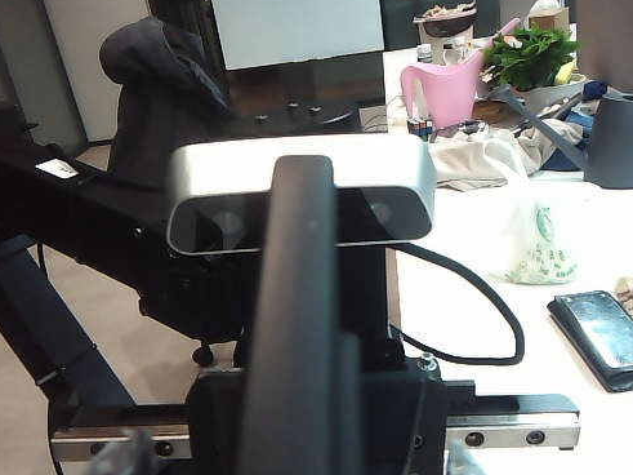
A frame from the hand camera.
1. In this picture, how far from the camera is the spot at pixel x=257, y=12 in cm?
about 370 centimeters
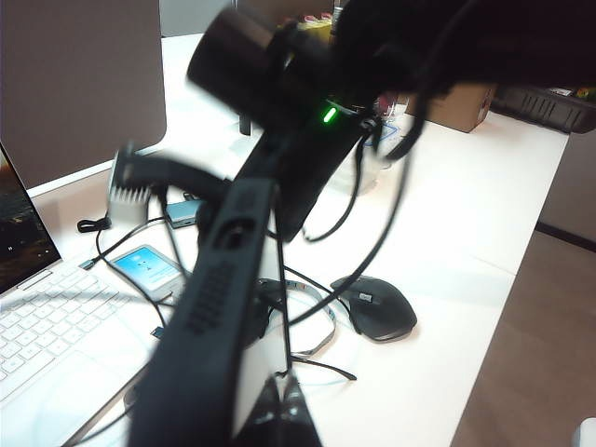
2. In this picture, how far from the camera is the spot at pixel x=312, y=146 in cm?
about 27 centimeters
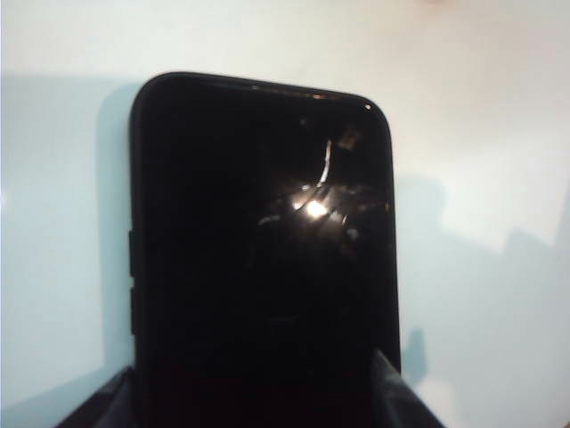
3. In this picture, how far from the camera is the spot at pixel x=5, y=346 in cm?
about 9 centimeters
